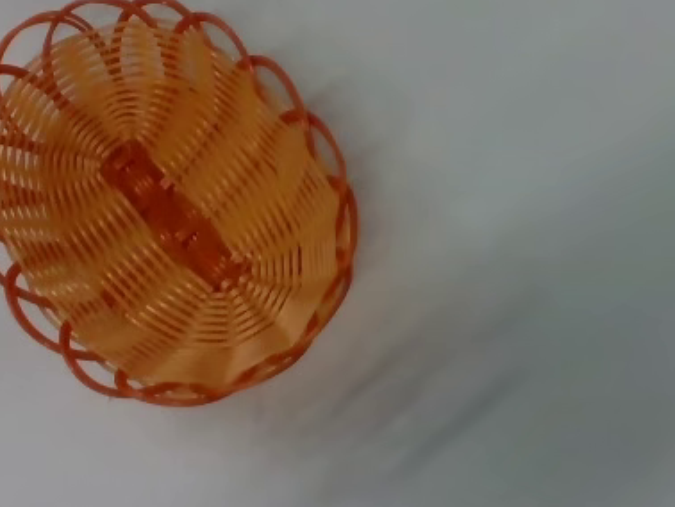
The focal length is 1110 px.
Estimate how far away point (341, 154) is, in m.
0.362
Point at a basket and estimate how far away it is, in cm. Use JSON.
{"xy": [156, 220], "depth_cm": 34.3}
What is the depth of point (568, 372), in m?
0.337
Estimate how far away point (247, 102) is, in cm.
34.9
